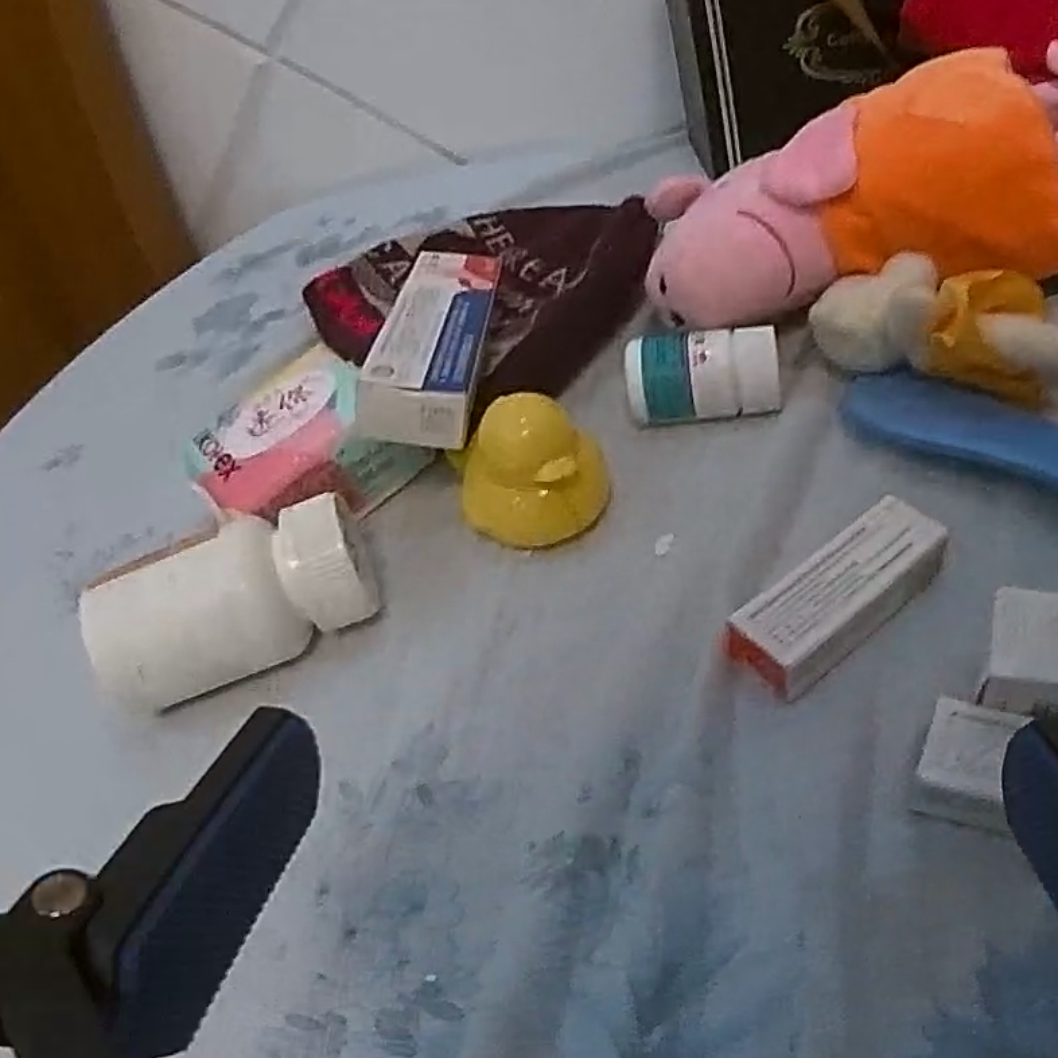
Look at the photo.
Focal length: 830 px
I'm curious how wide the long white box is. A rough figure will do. 3 centimeters
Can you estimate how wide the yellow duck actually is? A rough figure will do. 5 centimeters
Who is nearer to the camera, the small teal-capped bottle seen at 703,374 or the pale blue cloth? The pale blue cloth
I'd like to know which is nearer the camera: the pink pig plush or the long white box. The long white box
